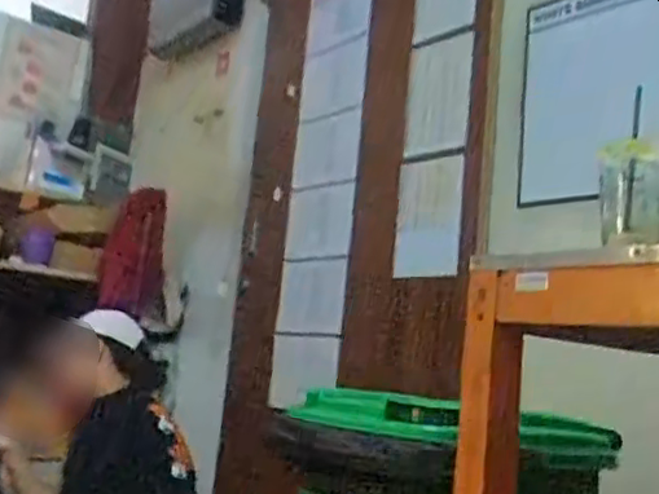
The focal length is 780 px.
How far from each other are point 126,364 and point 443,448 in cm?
125.2

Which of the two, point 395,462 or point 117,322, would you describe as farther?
point 117,322

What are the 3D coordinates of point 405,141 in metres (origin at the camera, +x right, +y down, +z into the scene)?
(0.196, -0.271, 1.998)

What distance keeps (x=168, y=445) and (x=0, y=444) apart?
542mm

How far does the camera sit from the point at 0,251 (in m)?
2.546

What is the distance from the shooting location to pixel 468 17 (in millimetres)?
1793

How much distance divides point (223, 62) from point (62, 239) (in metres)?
0.854

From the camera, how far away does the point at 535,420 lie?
1101mm

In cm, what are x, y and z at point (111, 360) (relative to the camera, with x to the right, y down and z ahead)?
(-57.5, 30.0, 206.8)

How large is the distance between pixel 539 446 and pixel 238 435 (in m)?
0.867

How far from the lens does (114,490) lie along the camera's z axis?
76.24 inches

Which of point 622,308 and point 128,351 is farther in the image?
point 128,351

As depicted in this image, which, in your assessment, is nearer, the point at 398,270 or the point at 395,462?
the point at 395,462

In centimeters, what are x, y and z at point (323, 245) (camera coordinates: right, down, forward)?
(-1.7, -0.5, 207.9)

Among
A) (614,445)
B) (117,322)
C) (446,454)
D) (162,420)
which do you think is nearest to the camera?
(446,454)

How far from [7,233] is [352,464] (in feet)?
6.310

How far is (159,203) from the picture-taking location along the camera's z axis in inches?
114.00

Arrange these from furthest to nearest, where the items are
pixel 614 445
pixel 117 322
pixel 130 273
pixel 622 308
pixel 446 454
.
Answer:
pixel 130 273 → pixel 117 322 → pixel 614 445 → pixel 446 454 → pixel 622 308

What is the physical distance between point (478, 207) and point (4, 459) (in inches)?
57.11

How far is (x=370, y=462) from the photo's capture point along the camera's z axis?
3.498 feet

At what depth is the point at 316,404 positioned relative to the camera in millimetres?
1167

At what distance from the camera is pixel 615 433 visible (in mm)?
1179

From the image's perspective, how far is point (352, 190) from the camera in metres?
1.889
